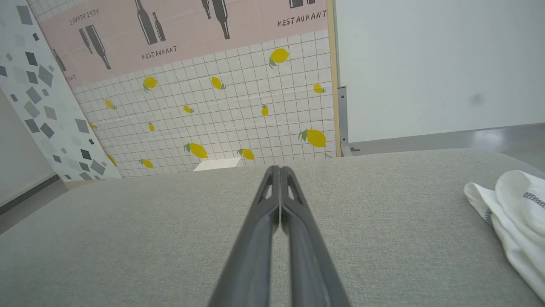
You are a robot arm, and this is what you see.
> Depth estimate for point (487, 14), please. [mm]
765 millimeters
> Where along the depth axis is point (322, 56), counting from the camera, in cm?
77.6 centimeters
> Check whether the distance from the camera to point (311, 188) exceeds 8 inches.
yes
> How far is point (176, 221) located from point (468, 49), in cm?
120.7 centimeters
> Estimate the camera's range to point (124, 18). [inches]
32.9 inches
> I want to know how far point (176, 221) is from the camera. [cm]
31.8 centimeters
